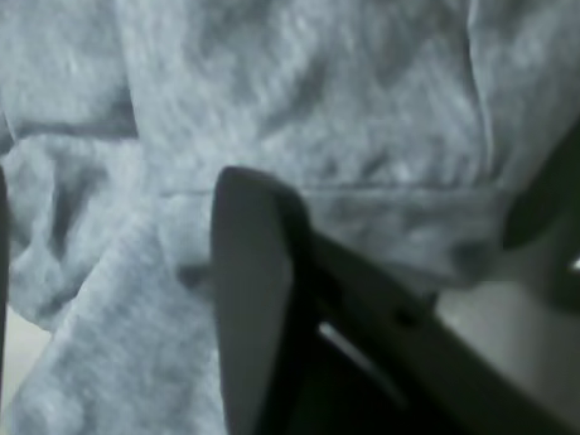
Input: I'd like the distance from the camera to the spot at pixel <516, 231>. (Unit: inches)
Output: 7 in
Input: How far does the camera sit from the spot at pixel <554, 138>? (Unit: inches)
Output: 7 in
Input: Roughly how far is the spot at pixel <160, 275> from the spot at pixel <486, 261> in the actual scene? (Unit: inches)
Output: 4 in
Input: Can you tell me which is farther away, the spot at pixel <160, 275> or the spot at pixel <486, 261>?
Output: the spot at pixel <160, 275>
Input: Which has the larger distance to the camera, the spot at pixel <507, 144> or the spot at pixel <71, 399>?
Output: the spot at pixel <71, 399>
